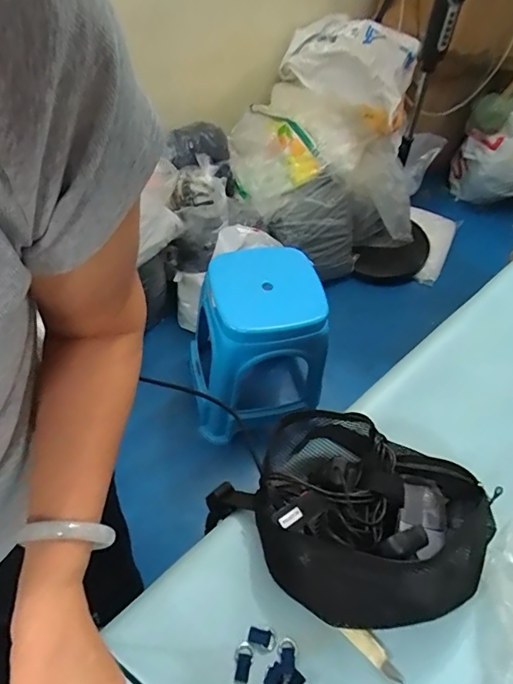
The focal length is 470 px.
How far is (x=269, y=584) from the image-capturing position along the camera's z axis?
49.2cm

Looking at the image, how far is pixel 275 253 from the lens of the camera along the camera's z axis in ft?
3.822

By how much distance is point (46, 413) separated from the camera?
1.185ft

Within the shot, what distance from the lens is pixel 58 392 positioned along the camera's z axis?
357mm

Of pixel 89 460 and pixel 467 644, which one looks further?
pixel 467 644

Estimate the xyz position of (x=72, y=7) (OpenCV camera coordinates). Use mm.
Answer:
(-67, -122, 171)

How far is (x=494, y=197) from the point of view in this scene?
74.20 inches

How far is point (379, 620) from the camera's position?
476 mm

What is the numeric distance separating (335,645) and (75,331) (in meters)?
0.390

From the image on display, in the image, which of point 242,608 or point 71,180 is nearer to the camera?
point 71,180

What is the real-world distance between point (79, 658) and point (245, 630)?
22.8 cm

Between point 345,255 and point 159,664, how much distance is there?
142.8 cm

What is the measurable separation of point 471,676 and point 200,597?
278 mm

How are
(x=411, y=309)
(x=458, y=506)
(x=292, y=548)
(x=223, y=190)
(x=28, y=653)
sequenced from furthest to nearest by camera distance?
(x=411, y=309) → (x=223, y=190) → (x=458, y=506) → (x=292, y=548) → (x=28, y=653)

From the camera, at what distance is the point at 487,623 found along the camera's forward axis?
0.484 m

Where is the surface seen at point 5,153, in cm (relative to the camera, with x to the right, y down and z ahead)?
(-9.6, -7.2, 18.0)

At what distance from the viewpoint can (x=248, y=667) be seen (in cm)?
44.7

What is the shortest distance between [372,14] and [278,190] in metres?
0.571

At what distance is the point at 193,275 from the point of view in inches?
56.46

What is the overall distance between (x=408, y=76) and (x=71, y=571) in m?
1.428

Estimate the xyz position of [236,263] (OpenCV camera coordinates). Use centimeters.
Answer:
(-4.9, -19.5, 116.8)

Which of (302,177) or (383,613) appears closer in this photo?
(383,613)

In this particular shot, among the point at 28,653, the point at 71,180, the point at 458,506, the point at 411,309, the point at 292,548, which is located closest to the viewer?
the point at 71,180
